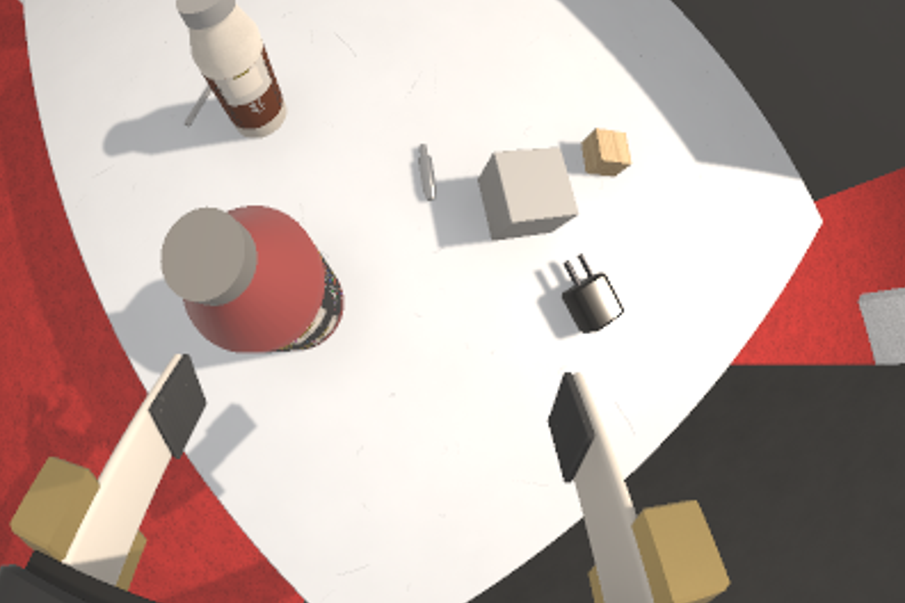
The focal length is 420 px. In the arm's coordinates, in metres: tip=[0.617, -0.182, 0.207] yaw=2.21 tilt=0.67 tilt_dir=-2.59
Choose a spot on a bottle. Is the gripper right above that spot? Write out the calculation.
Bottle: at (275, 291)
Spot straight below the gripper: (377, 365)
Gap right in the image ~ -0.037 m
Gap up in the image ~ 0.031 m
Image right, in the arm's axes = (cos(yaw), sin(yaw)) = (cos(2.21), sin(2.21)) = (-0.597, 0.803)
Image up, in the arm's axes = (-sin(yaw), cos(yaw)) = (-0.803, -0.597)
Move = gap right * image right + gap up * image up = -0.037 * (-0.597, 0.803) + 0.031 * (-0.803, -0.597) = (-0.003, -0.048) m
Target = tip + move = (0.617, -0.182) + (-0.003, -0.048) = (0.614, -0.230) m
Distance to move = sqrt((-0.003)**2 + (-0.048)**2) = 0.048 m
Lined up (within 0.02 m)? 0.048 >= 0.02, so no
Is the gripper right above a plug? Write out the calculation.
Plug: at (426, 174)
Spot straight below the gripper: (377, 365)
Gap right in the image ~ 0.027 m
Gap up in the image ~ 0.129 m
Image right, in the arm's axes = (cos(yaw), sin(yaw)) = (cos(2.21), sin(2.21)) = (-0.597, 0.803)
Image up, in the arm's axes = (-sin(yaw), cos(yaw)) = (-0.803, -0.597)
Move = gap right * image right + gap up * image up = 0.027 * (-0.597, 0.803) + 0.129 * (-0.803, -0.597) = (-0.120, -0.055) m
Target = tip + move = (0.617, -0.182) + (-0.120, -0.055) = (0.497, -0.237) m
Distance to move = sqrt((-0.120)**2 + (-0.055)**2) = 0.132 m
Lined up (within 0.02 m)? 0.132 >= 0.02, so no
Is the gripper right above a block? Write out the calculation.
Block: at (526, 193)
Spot straight below the gripper: (377, 365)
Gap right in the image ~ 0.086 m
Gap up in the image ~ 0.107 m
Image right, in the arm's axes = (cos(yaw), sin(yaw)) = (cos(2.21), sin(2.21)) = (-0.597, 0.803)
Image up, in the arm's axes = (-sin(yaw), cos(yaw)) = (-0.803, -0.597)
Move = gap right * image right + gap up * image up = 0.086 * (-0.597, 0.803) + 0.107 * (-0.803, -0.597) = (-0.137, 0.005) m
Target = tip + move = (0.617, -0.182) + (-0.137, 0.005) = (0.480, -0.177) m
Distance to move = sqrt((-0.137)**2 + 0.005**2) = 0.137 m
Lined up (within 0.02 m)? 0.137 >= 0.02, so no
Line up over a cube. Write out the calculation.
Cube: at (606, 151)
Spot straight below the gripper: (377, 365)
Gap right in the image ~ 0.159 m
Gap up in the image ~ 0.156 m
Image right, in the arm's axes = (cos(yaw), sin(yaw)) = (cos(2.21), sin(2.21)) = (-0.597, 0.803)
Image up, in the arm's axes = (-sin(yaw), cos(yaw)) = (-0.803, -0.597)
Move = gap right * image right + gap up * image up = 0.159 * (-0.597, 0.803) + 0.156 * (-0.803, -0.597) = (-0.220, 0.035) m
Target = tip + move = (0.617, -0.182) + (-0.220, 0.035) = (0.397, -0.147) m
Distance to move = sqrt((-0.220)**2 + 0.035**2) = 0.223 m
Lined up before the move (within 0.02 m)? 0.223 >= 0.02, so no
